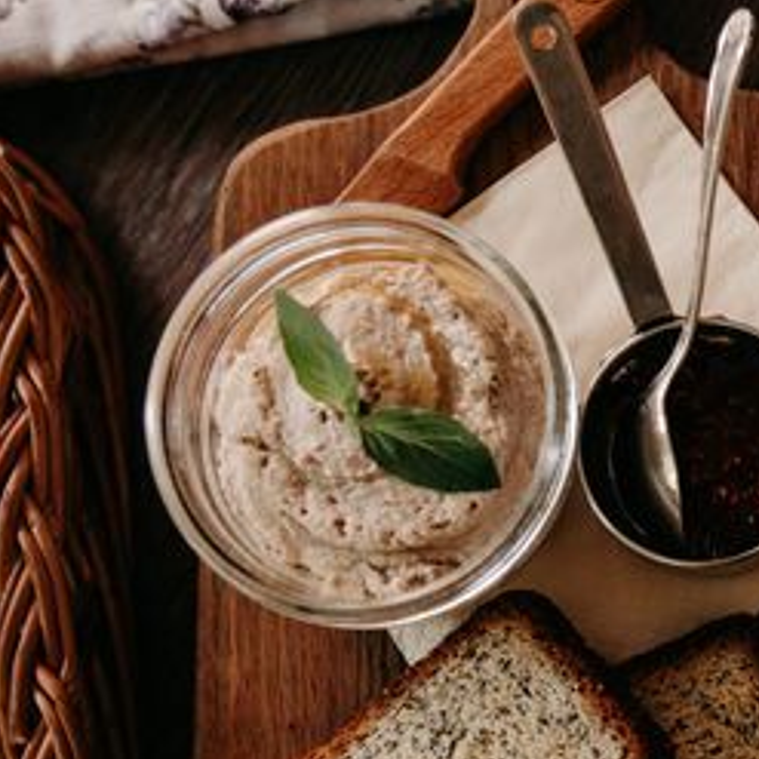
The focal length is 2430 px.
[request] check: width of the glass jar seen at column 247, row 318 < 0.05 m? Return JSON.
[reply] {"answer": false}
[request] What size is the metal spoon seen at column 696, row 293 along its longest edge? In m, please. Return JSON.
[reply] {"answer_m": 0.117}
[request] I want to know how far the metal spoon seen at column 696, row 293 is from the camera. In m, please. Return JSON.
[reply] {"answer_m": 0.547}
